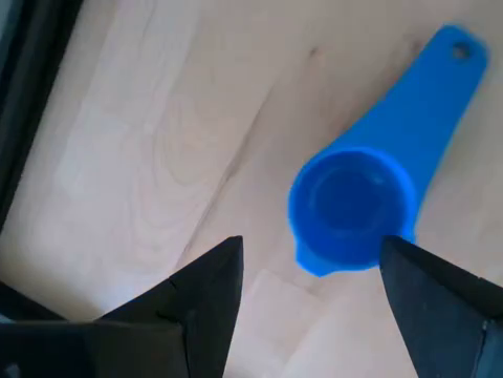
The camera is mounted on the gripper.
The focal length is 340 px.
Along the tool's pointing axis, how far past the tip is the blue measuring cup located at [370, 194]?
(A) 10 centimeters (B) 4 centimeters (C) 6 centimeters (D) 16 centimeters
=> (C) 6 centimeters
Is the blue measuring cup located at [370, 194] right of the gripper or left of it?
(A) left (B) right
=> (B) right
